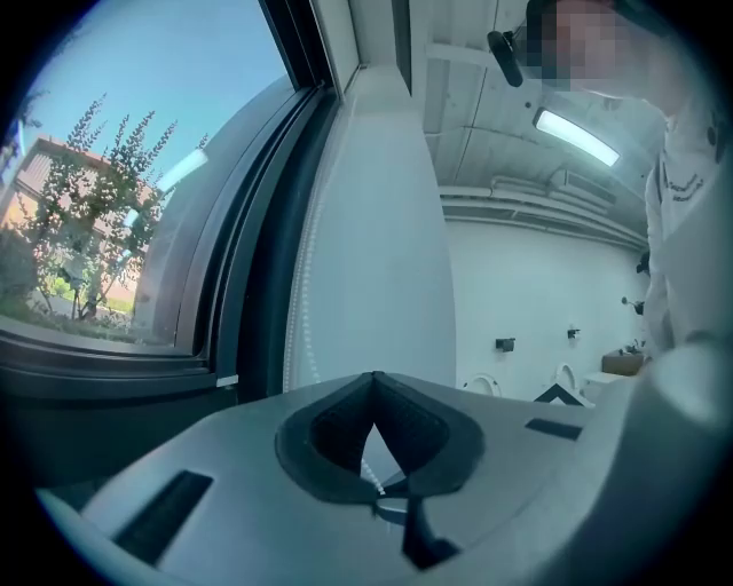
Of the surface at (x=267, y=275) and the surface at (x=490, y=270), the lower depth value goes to the surface at (x=267, y=275).
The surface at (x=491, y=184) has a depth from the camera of 1334 millimetres.
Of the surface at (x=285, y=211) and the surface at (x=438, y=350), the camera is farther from the surface at (x=285, y=211).
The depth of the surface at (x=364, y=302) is 224 millimetres.
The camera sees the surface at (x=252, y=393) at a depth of 178 millimetres.
